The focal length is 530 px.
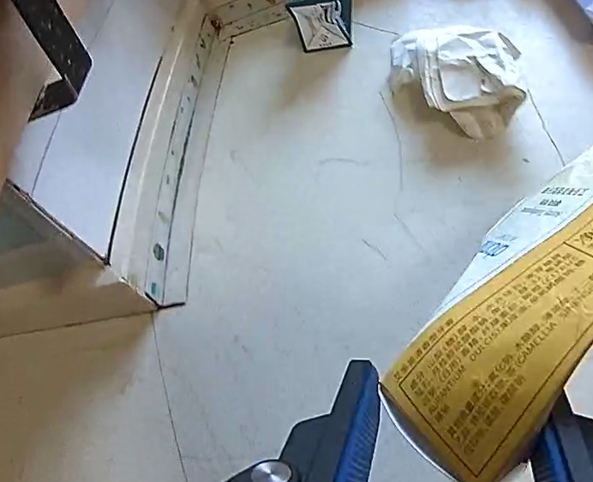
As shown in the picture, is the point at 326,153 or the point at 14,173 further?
the point at 326,153

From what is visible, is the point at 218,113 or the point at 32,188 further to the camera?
the point at 218,113

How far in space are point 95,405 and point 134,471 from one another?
0.168 feet

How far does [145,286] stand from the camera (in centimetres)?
30.4

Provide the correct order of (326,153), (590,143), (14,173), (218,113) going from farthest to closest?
1. (218,113)
2. (326,153)
3. (590,143)
4. (14,173)

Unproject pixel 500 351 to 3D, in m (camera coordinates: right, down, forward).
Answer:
(0.036, 0.020, 0.089)

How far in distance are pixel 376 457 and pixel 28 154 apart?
22.3 cm

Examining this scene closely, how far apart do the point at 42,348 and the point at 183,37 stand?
0.25 metres

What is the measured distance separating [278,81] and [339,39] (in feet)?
0.18

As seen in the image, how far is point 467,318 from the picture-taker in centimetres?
10.0

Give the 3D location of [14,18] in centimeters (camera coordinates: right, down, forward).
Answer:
(-11.8, -8.4, 17.5)

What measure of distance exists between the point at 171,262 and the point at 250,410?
10.9 cm

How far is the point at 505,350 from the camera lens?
8.9 cm

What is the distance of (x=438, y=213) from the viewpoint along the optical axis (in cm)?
28.2

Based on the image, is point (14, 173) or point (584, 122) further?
point (584, 122)

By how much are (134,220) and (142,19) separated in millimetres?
152

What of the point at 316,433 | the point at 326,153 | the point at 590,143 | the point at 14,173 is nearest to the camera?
the point at 316,433

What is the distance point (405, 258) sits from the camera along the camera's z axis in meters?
0.28

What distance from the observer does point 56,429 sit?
30.3 cm

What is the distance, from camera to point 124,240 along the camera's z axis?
30.0 centimetres

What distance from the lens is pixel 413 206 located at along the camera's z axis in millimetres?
290

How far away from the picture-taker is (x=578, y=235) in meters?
0.09

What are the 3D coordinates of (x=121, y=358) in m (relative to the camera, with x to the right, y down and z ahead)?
(-0.111, 0.070, 0.309)
